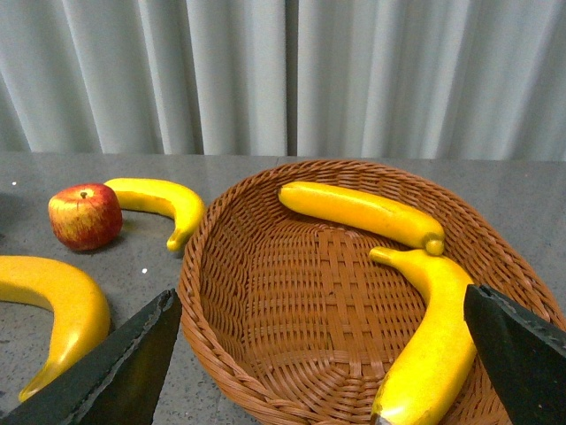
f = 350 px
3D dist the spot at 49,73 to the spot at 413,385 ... 29 inches
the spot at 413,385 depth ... 8 inches
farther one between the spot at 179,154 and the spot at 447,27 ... the spot at 179,154
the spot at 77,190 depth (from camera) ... 15 inches
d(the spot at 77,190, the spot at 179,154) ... 12 inches
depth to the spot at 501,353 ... 3 inches
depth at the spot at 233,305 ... 11 inches
